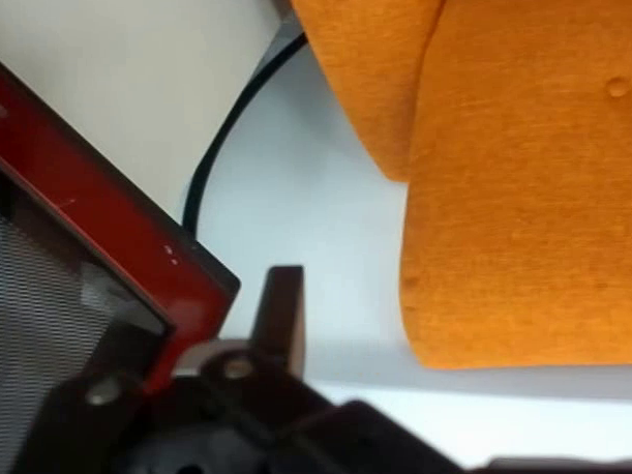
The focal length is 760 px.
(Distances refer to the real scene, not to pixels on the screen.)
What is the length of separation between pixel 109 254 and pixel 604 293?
52.7 cm

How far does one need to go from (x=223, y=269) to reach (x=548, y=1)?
2.201 ft

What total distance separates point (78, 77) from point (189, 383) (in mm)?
582

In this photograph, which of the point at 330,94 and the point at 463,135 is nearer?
the point at 463,135

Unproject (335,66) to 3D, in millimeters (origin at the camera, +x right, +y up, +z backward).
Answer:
(25, 216, -954)

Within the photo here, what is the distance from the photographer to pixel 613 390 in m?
0.832

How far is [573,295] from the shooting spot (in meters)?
0.752

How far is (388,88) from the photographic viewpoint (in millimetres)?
968

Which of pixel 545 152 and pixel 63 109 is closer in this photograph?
pixel 63 109

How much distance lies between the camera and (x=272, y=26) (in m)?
0.943

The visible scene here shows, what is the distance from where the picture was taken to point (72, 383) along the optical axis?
111 mm

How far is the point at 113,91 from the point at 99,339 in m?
0.355

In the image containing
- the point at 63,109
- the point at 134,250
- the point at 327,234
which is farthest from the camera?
the point at 327,234

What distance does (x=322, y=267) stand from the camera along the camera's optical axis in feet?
3.494

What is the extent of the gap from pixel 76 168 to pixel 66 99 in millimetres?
284

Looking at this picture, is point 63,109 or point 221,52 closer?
point 63,109

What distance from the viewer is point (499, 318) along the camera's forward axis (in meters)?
0.786

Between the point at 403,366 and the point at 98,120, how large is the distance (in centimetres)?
51.1

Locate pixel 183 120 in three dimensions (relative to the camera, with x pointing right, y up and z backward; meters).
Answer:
(-0.134, 0.120, -0.786)

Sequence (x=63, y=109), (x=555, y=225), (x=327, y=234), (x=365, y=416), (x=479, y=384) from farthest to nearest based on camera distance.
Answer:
(x=327, y=234) → (x=479, y=384) → (x=555, y=225) → (x=63, y=109) → (x=365, y=416)

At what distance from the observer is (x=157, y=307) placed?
39.8 cm

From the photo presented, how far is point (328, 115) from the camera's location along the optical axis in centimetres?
110.3

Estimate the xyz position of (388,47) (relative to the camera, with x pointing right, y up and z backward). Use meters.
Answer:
(0.091, 0.238, -0.937)
